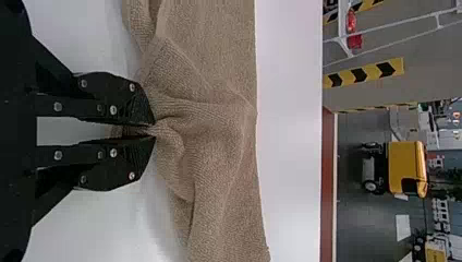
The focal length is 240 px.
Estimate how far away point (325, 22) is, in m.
2.22
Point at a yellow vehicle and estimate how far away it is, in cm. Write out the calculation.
Location: (406, 164)
Edges: (394, 142), (395, 194)
Size in pixels = √((395 − 394)² + (194 − 142)²) = 52 px
Physical size ≈ 71.9 cm
Depth = focal length × physical size ÷ size in pixels = 240 × 71.9 ÷ 52 = 331.8 cm
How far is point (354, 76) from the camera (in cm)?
193.5
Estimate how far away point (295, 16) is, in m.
0.46
